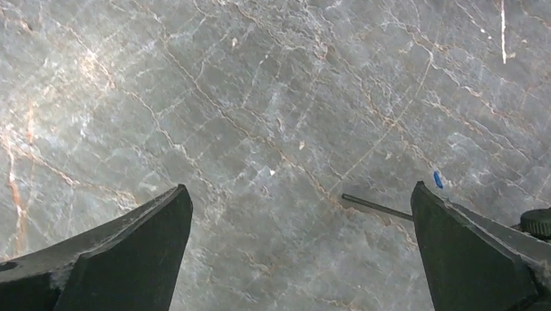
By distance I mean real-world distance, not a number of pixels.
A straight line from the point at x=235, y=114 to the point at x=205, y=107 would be 1.7 centimeters long.
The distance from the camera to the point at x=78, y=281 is 7.7 centimeters.
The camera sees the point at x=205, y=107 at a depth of 22.9 centimeters.
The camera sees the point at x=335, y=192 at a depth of 24.2 centimeters.
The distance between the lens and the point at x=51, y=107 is 21.7 centimeters.
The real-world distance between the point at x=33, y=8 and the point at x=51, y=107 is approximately 5.3 centimeters.
